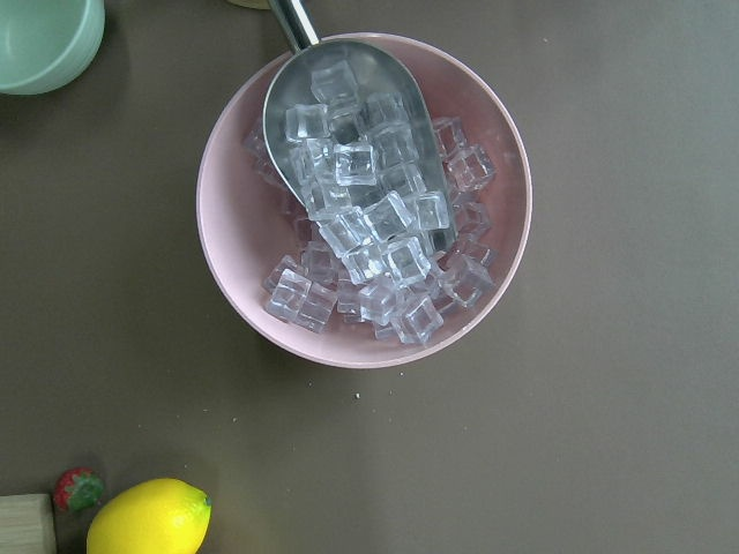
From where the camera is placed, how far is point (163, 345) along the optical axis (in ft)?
1.379

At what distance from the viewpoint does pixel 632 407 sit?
15.21 inches

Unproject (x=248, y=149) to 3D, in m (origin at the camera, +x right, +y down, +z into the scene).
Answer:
(-0.081, -0.083, 0.352)

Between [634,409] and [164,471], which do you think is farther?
[164,471]

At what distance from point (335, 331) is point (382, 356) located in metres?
0.049

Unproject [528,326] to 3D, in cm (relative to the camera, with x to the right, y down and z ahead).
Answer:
(11.6, 3.8, 39.5)

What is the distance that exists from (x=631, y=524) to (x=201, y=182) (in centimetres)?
37.8

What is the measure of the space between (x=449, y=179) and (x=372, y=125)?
0.226 ft

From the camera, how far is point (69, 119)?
0.435 m

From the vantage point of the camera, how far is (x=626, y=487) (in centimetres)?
38.5

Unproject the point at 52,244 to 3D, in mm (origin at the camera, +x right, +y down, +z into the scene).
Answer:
(-258, -25, 432)

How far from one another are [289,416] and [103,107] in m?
0.290

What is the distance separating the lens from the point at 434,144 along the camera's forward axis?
310 mm

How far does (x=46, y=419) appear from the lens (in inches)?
16.79

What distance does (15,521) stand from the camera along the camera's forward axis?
40.1cm

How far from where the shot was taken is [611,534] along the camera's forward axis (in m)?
0.384

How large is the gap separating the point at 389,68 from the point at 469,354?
210mm

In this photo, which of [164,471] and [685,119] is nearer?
[685,119]

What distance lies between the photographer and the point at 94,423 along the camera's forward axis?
0.423 m

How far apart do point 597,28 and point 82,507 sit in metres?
0.526
